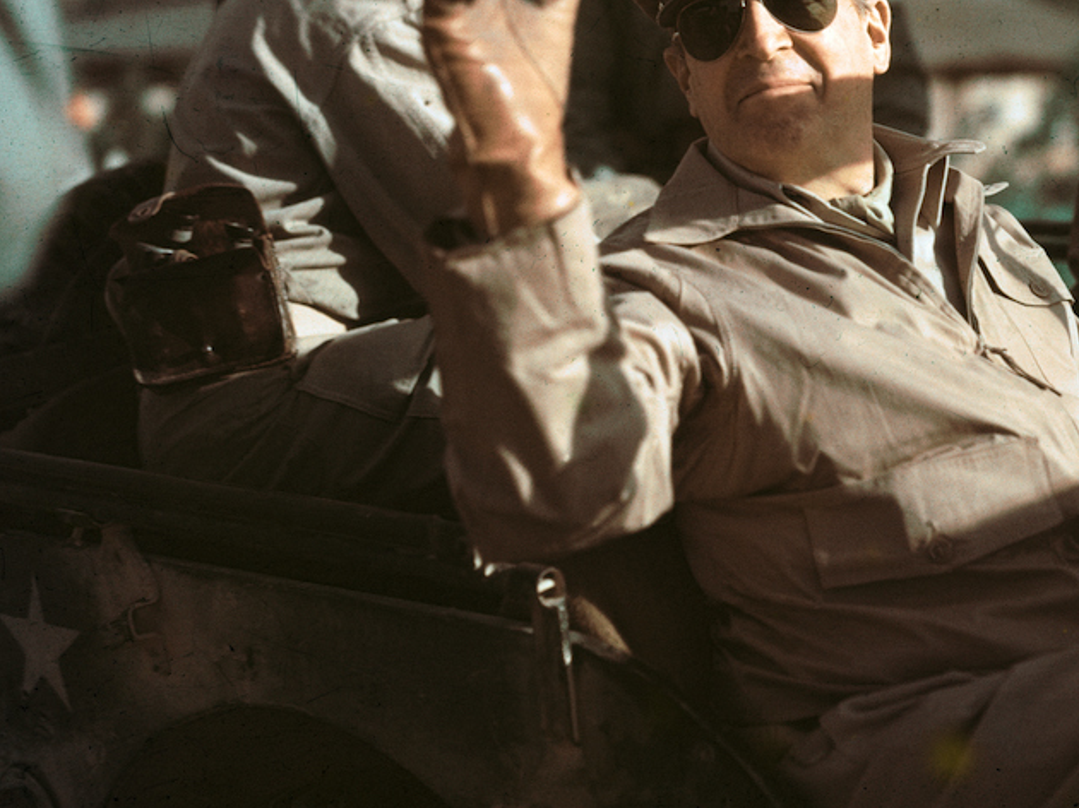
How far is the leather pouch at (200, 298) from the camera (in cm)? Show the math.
Endpoints: (172, 191), (214, 376)
Physical span ≈ 28.5 cm
Span in pixels = √((214 − 172)² + (376 − 191)²) = 190 px
Focal length ≈ 1730 px
Depth = focal length × physical span / span in pixels = 1730 × 28.5 / 190 = 259.5 cm
